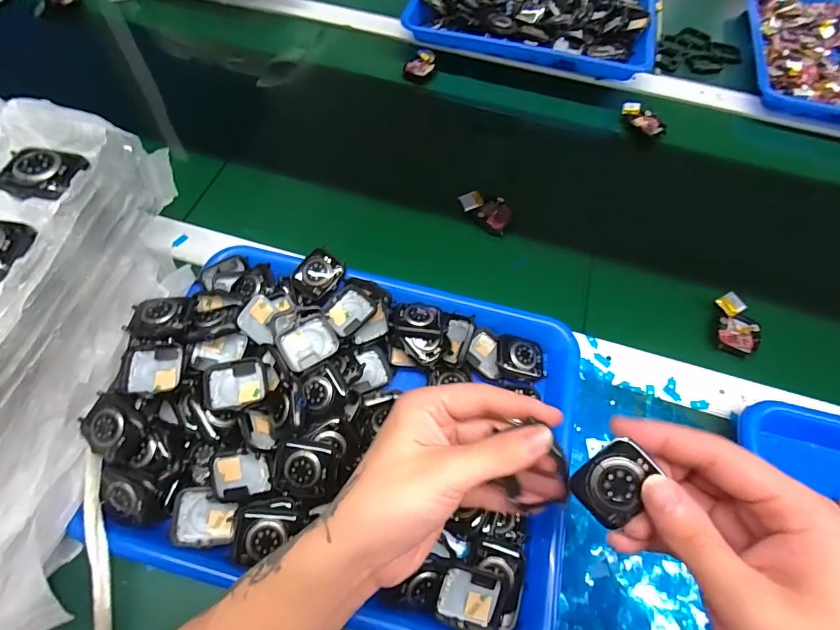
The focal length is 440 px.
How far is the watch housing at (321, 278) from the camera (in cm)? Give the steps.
Opposite edges: (333, 256), (301, 296)
Real size ≈ 4.5 cm
Size in pixels = √((333 - 301)² + (296 - 256)²) = 51 px
Depth = focal length · real size / size in pixels = 440 · 4.5 / 51 = 38.8 cm
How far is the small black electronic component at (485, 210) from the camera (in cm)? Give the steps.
Opposite edges: (459, 196), (503, 234)
Real size ≈ 6.2 cm
Size in pixels = √((503 - 459)² + (234 - 196)²) = 58 px
Depth = focal length · real size / size in pixels = 440 · 6.2 / 58 = 47.0 cm
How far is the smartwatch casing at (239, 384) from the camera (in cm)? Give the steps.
Opposite edges: (202, 384), (267, 384)
Real size ≈ 4.8 cm
Size in pixels = 267 - 202 = 65 px
Depth = focal length · real size / size in pixels = 440 · 4.8 / 65 = 32.5 cm
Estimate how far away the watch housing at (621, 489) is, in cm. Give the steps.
Opposite edges: (586, 508), (648, 454)
Real size ≈ 4.0 cm
Size in pixels = √((648 - 586)² + (508 - 454)²) = 82 px
Depth = focal length · real size / size in pixels = 440 · 4.0 / 82 = 21.5 cm
